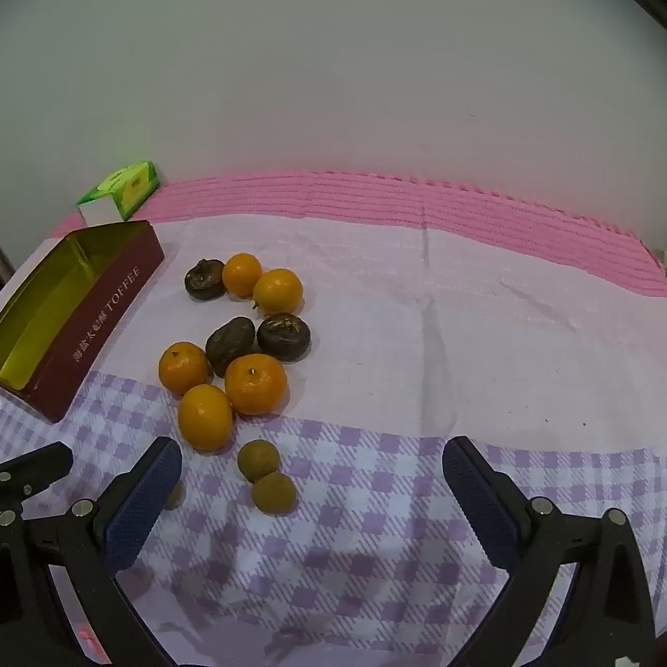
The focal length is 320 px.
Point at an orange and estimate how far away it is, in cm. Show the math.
Location: (256, 378)
Opposite edges: (224, 384), (286, 384)
Size in pixels = 286 - 224 = 62 px
Physical size ≈ 3.9 cm
Distance = focal length × physical size / size in pixels = 320 × 3.9 / 62 = 20.1 cm
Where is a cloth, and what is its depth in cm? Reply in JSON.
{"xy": [441, 318], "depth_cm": 24.4}
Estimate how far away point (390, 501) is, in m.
0.17
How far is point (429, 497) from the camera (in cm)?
16.4
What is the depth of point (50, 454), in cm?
10.7
